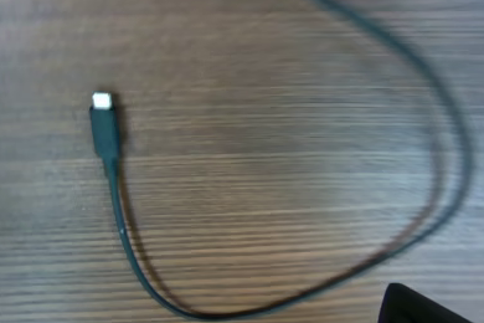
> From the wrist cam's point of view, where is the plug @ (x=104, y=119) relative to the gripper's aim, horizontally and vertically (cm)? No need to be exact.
Left by 4 cm, up by 1 cm
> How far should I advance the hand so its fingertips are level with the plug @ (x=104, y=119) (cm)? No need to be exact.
9 cm
